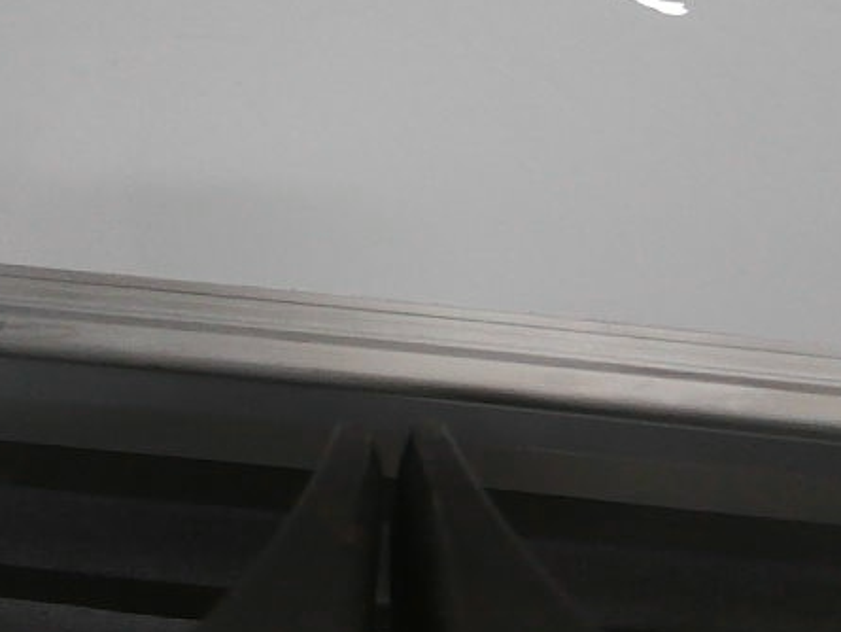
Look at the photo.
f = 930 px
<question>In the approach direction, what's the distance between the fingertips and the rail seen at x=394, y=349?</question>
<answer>approximately 8.2 centimeters</answer>
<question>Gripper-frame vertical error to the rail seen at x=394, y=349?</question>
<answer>2.4 centimeters down</answer>
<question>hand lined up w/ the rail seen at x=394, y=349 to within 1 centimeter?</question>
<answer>no</answer>
